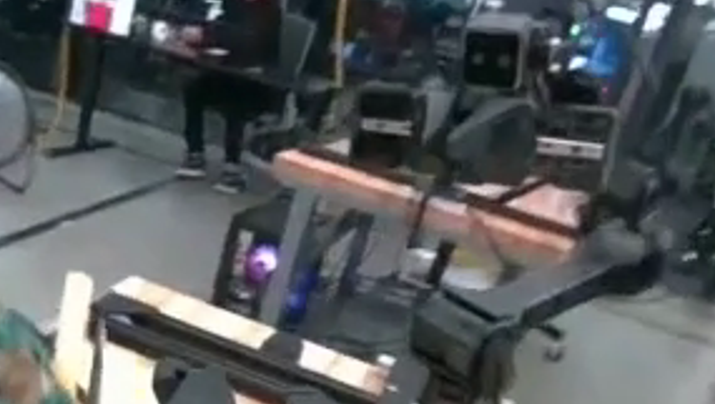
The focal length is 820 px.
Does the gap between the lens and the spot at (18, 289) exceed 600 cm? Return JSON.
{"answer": false}
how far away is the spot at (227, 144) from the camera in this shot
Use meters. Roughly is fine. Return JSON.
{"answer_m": 4.50}
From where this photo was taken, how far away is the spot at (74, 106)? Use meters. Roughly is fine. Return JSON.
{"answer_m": 4.86}
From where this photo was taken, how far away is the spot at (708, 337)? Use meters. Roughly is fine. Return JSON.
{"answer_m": 4.63}
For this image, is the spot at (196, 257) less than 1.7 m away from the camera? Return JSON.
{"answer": false}
